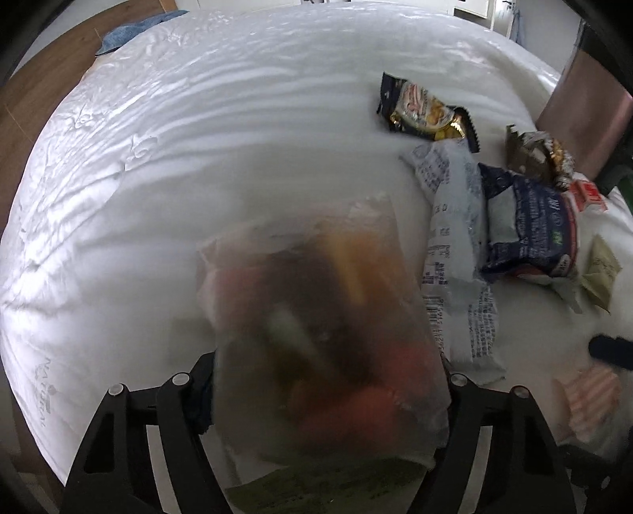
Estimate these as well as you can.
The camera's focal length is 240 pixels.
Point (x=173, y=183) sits 15 cm from the camera.
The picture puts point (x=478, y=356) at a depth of 8 cm.
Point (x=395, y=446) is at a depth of 5 cm.
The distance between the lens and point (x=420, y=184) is 13 cm.
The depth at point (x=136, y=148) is 18 cm.
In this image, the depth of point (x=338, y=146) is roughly 15 cm.
